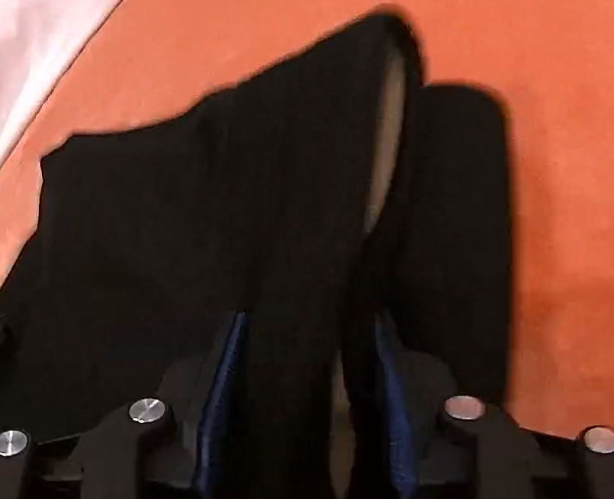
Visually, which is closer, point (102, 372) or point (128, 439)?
point (128, 439)

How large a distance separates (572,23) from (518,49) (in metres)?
0.03

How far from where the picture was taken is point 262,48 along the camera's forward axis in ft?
1.12

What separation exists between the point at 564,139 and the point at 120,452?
0.17m

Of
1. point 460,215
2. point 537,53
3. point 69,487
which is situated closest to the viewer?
point 69,487

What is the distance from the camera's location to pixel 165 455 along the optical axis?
71 mm

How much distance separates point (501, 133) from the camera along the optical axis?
15.8 cm

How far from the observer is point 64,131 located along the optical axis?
55.2cm

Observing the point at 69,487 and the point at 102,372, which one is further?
the point at 102,372

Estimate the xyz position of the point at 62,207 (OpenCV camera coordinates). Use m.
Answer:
(-0.149, -0.023, 0.257)

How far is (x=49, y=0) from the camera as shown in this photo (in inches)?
32.10

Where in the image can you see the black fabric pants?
[233,200]

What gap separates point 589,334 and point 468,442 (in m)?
0.07

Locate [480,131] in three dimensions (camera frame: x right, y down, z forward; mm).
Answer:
(63, -42, 160)

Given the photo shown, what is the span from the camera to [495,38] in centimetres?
20.3

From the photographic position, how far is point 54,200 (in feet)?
0.89

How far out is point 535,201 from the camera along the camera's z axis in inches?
5.88

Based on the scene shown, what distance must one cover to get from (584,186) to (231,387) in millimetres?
129
